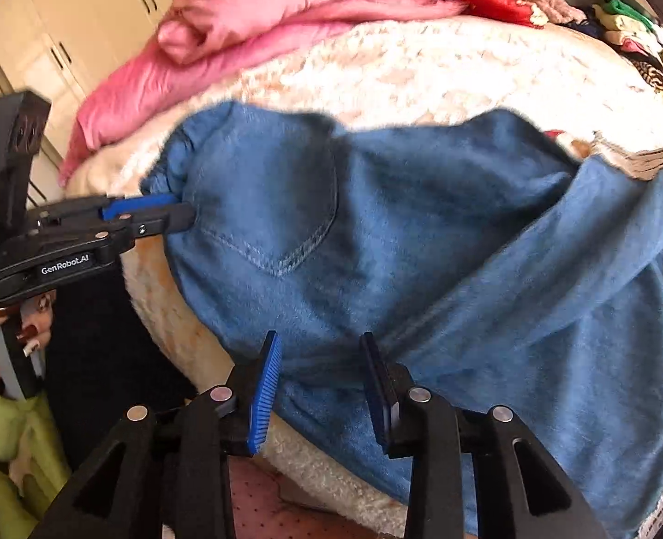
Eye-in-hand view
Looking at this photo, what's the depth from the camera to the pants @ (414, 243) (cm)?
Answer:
Approx. 13.8 cm
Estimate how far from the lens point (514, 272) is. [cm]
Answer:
Approx. 11.2 cm
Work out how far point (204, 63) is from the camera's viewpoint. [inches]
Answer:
Approx. 16.9 in
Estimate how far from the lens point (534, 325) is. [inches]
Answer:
Approx. 4.0 in
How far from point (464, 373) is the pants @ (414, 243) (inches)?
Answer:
Approx. 2.6 in
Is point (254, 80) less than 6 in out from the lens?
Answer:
No
